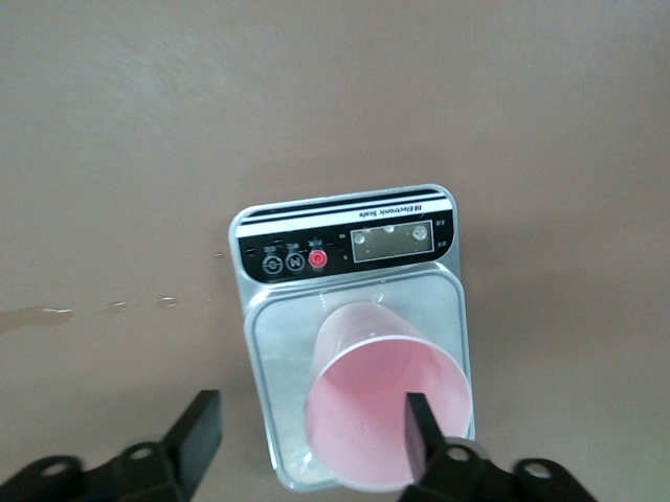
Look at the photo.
Estimate depth: the spot at 244,393.
Options: 0.20 meters | 0.30 meters
=> 0.30 meters
Estimate the true distance between the pink cup at 387,408 and the small scale at 345,246.
Options: 0.10 meters | 0.28 meters | 0.06 meters | 0.17 meters
=> 0.10 meters
So how far is the spot at 646,382 from the spot at 445,486?
Options: 0.16 meters | 0.34 meters
=> 0.34 meters
Tell me how far into the scene the pink cup at 387,408 sits, measured from the camera.
Options: 0.47 meters | 0.25 meters | 0.13 meters
=> 0.25 meters
